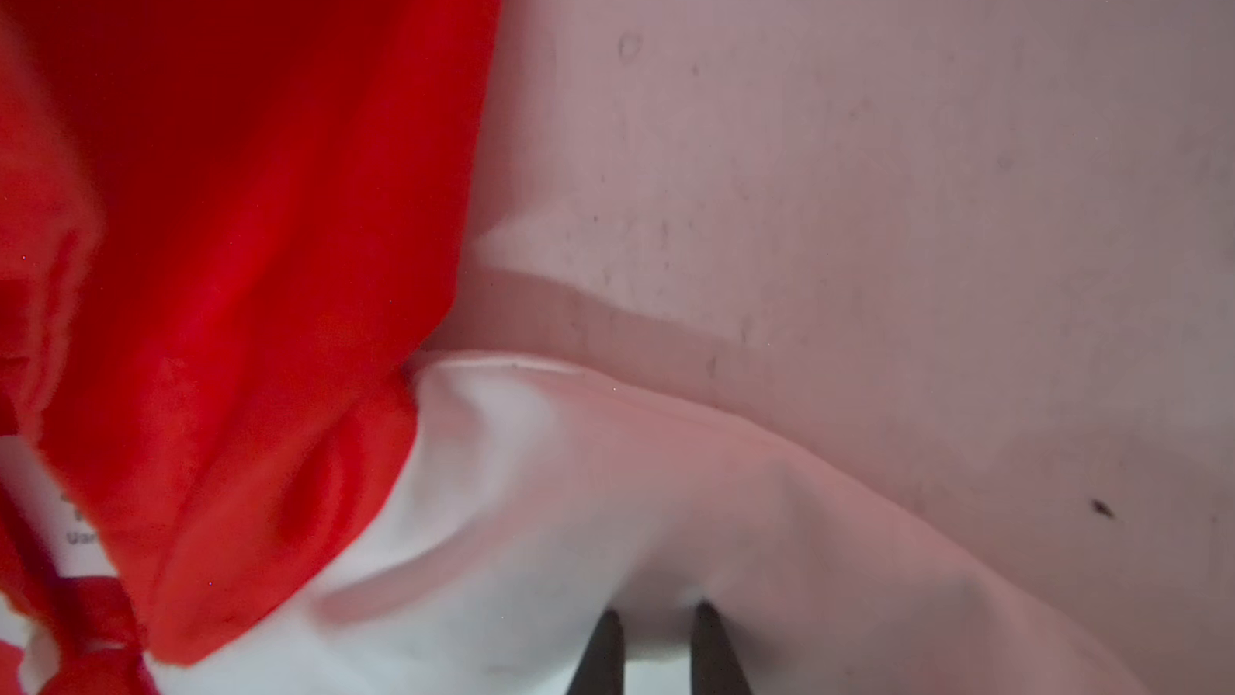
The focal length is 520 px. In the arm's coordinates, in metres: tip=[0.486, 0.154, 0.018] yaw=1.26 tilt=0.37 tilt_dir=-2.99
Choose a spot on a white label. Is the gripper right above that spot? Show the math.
White label: pixel (68, 538)
Going straight down, the gripper lands at: (669, 639)
Error right in the picture ≈ -0.126 m
Error up in the picture ≈ 0.010 m
Picture right, in the arm's axes = (cos(yaw), sin(yaw)) = (cos(1.26), sin(1.26)) = (0.306, 0.952)
Picture up, in the arm's axes = (-sin(yaw), cos(yaw)) = (-0.952, 0.306)
Move = error right × picture right + error up × picture up = -0.126 × (0.306, 0.952) + 0.010 × (-0.952, 0.306) = (-0.048, -0.117) m
New position = tip + move = (0.486, 0.154) + (-0.048, -0.117) = (0.438, 0.037) m
Length of the move = √((-0.048)² + (-0.117)²) = 0.126 m
Lined up (within 0.02 m)? 0.126 ≥ 0.02, so no
